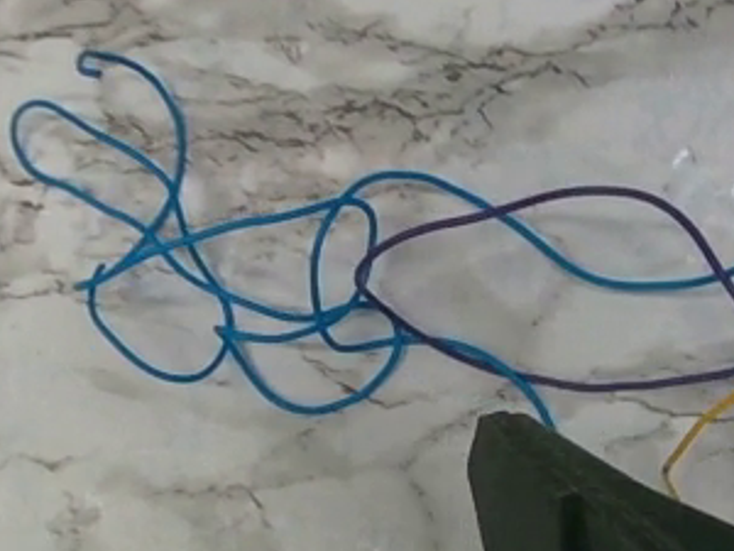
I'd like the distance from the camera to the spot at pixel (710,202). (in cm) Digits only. 22.7
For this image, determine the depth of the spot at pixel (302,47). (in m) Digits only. 0.246
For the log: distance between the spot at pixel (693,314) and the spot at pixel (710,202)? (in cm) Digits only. 2.6
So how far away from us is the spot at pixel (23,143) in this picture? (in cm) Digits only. 26.1
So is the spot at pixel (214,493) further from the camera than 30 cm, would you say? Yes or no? No
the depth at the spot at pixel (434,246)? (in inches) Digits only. 9.4
